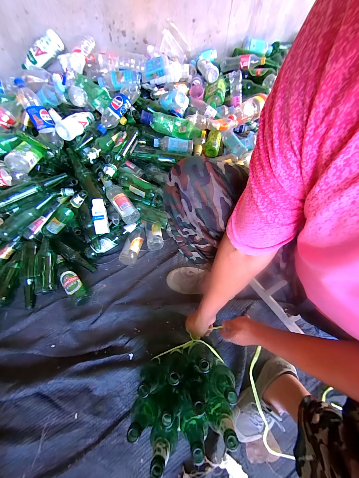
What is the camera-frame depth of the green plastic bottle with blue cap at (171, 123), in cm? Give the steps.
Edge pixels: (140, 118), (201, 133)
Real span across the view: about 27.1 cm
Apparent span = sqrt((201 - 140)^2 + (133 - 118)^2) = 63 px
Focal length: about 180 px
Depth = focal length * real span / apparent span = 180 * 27.1 / 63 = 77.4 cm
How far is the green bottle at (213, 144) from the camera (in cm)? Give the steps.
Edge pixels: (216, 129), (210, 158)
Real span across the view: about 13.4 cm
Apparent span = sqrt((216 - 210)^2 + (158 - 129)^2) = 30 px
Depth = focal length * real span / apparent span = 180 * 13.4 / 30 = 80.4 cm
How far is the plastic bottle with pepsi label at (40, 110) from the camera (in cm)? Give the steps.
Edge pixels: (18, 77), (58, 148)
Real span across the view: about 30.8 cm
Apparent span = sqrt((58 - 18)^2 + (148 - 77)^2) = 81 px
Depth = focal length * real span / apparent span = 180 * 30.8 / 81 = 68.4 cm
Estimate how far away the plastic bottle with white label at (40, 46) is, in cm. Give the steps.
Edge pixels: (22, 68), (58, 35)
Real span across the view: about 19.9 cm
Apparent span = sqrt((58 - 22)^2 + (68 - 35)^2) = 49 px
Depth = focal length * real span / apparent span = 180 * 19.9 / 49 = 73.1 cm
